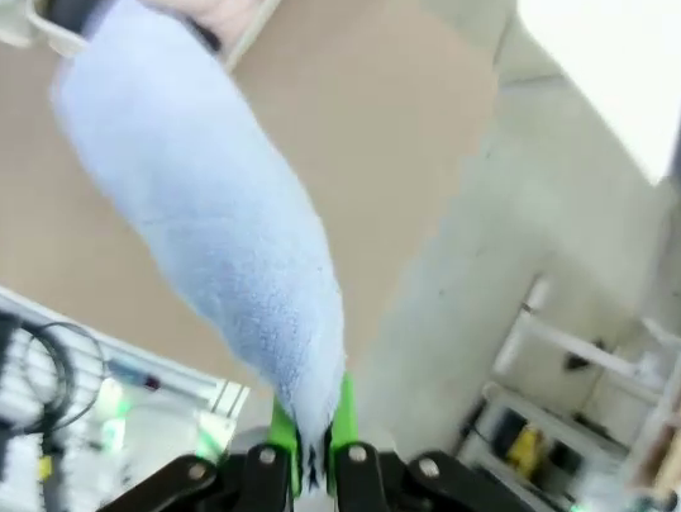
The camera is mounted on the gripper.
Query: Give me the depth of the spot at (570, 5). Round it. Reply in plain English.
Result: 0.7 m, roughly.
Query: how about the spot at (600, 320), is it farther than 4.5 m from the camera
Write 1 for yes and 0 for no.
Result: 0
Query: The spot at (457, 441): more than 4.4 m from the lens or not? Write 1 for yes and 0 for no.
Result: 0
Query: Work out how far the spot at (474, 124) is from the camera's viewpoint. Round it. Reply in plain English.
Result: 0.7 m.
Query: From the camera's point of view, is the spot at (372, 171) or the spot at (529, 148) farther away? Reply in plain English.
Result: I think the spot at (529, 148).
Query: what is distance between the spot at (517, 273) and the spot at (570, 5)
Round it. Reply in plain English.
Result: Straight line: 1.4 m.
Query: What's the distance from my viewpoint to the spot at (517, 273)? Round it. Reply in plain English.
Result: The depth is 2.0 m.
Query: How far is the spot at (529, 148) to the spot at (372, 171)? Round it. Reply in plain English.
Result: approx 1.5 m
